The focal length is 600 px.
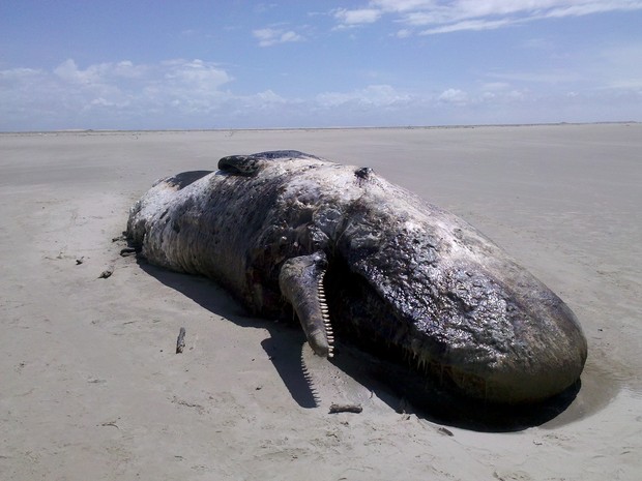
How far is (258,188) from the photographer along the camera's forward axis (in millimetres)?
5883

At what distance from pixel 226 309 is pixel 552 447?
9.99 feet

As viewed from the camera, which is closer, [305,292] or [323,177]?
[305,292]

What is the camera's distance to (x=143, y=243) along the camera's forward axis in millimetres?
7270

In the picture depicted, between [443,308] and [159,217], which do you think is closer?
[443,308]

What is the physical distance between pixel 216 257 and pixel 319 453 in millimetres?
3146

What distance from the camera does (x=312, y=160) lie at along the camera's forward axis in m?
6.13

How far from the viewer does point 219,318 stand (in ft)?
17.1

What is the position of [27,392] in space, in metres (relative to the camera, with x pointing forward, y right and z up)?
(3.75, -1.85, -0.96)

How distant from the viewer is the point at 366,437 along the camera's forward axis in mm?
3385

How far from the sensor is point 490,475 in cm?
305

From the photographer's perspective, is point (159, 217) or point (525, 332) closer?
point (525, 332)

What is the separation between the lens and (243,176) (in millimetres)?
6262

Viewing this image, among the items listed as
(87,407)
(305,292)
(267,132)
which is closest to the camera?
(87,407)

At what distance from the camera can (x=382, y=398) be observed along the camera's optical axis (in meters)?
3.89

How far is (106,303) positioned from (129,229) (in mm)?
2513

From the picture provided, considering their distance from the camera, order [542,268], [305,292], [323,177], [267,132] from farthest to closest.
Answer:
[267,132] → [542,268] → [323,177] → [305,292]

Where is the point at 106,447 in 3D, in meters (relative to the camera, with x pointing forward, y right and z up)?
(3.20, -1.15, -1.11)

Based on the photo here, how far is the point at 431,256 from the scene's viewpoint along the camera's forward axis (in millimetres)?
4379

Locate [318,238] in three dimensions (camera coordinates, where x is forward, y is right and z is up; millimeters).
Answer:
(4938, -21, 17)

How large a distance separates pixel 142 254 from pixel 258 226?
2377 mm

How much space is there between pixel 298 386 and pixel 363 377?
0.48 metres

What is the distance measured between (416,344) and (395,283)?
506 millimetres
